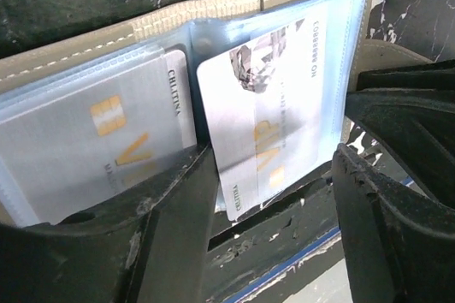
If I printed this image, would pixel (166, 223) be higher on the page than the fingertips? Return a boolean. False
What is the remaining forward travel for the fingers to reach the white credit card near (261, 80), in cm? 1.0 centimeters
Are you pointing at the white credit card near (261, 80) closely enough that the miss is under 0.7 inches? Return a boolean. False
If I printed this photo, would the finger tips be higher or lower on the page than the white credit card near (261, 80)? Lower
